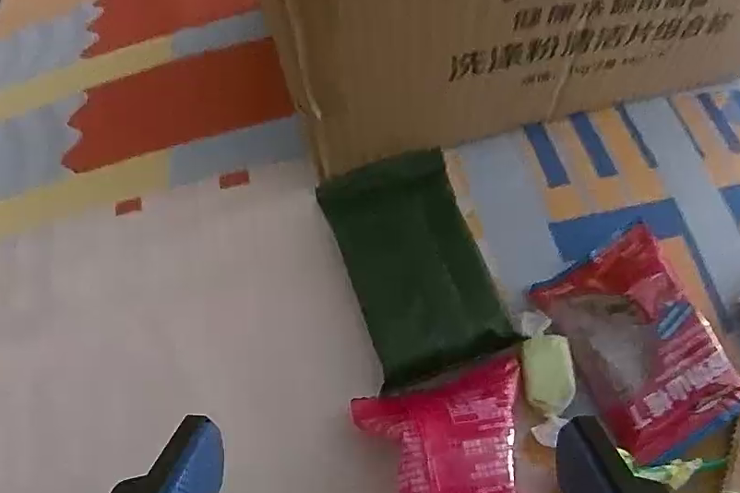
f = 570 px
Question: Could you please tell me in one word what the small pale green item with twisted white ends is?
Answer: Candy

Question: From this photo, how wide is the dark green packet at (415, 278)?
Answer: Around 0.048 m.

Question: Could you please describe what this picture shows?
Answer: A gripper's two fingertips reach in over a patterned surface holding a dark green packet, some red and pink packets, a wrapped candy and a cardboard box with Chinese writing.

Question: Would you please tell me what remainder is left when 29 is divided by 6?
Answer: The remainder is 5 when 29 is divided by 6.

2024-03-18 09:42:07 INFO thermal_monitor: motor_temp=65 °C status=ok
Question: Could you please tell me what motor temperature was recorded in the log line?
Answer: The recorded motor temperature was 65 °C.

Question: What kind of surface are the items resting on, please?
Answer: A colourful patterned cloth or mat

